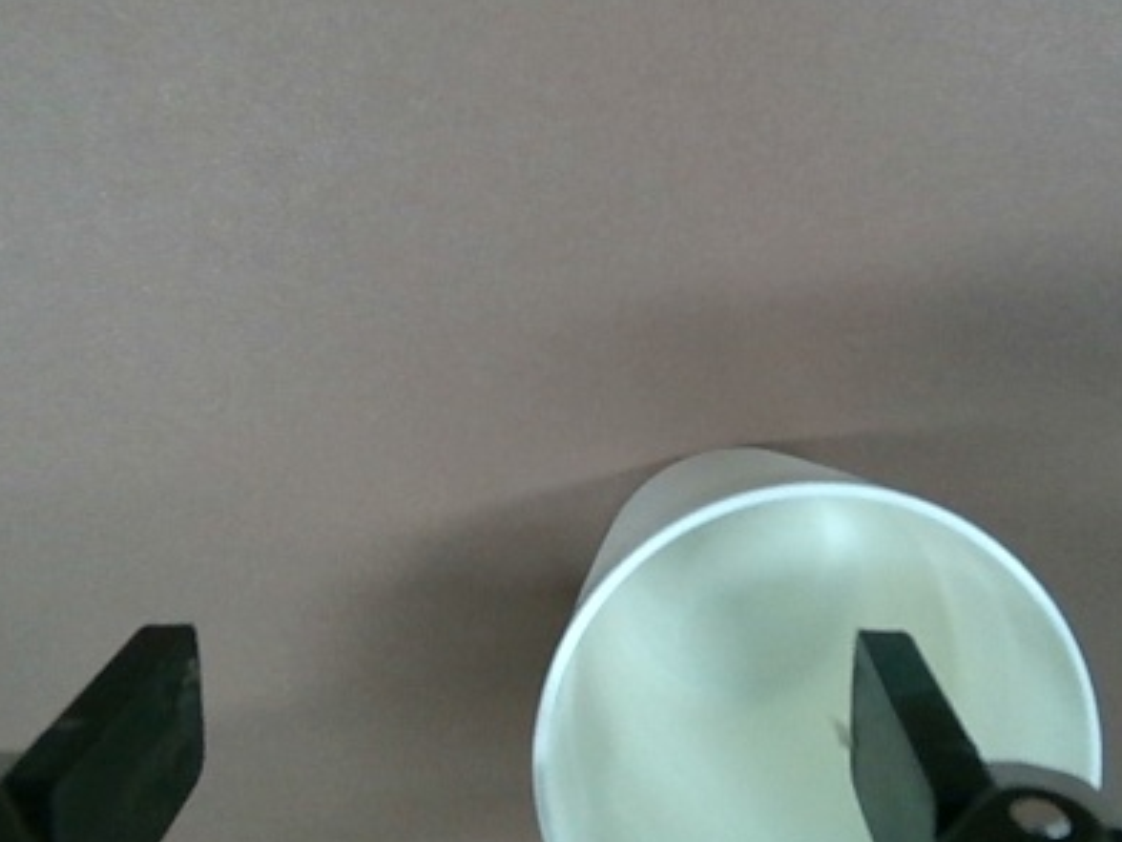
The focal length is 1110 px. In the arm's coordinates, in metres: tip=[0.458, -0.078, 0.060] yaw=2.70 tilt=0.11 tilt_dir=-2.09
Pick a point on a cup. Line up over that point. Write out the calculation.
Cup: pixel (696, 817)
Spot straight below the gripper: (545, 576)
Error right in the image ~ 0.027 m
Error up in the image ~ -0.035 m
Image right, in the arm's axes = (cos(yaw), sin(yaw)) = (cos(2.70), sin(2.70)) = (-0.904, 0.427)
Image up, in the arm's axes = (-sin(yaw), cos(yaw)) = (-0.427, -0.904)
Move = error right * image right + error up * image up = 0.027 * (-0.904, 0.427) + (-0.035) * (-0.427, -0.904) = (-0.009, 0.043) m
Goal = tip + move = (0.458, -0.078) + (-0.009, 0.043) = (0.449, -0.035) m
Distance to move = sqrt((-0.009)**2 + 0.043**2) = 0.044 m
Lined up to begin with (within 0.02 m)? 0.044 >= 0.02, so no
